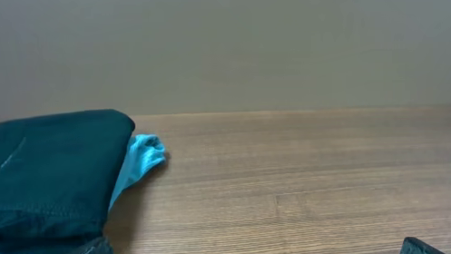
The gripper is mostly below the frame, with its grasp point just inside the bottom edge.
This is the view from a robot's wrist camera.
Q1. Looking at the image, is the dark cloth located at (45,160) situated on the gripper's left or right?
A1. left

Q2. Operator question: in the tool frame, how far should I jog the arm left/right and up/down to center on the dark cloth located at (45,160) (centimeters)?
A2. 25.3 left and 9.3 down

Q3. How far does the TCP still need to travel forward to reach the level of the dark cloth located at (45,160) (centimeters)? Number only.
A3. 23.3

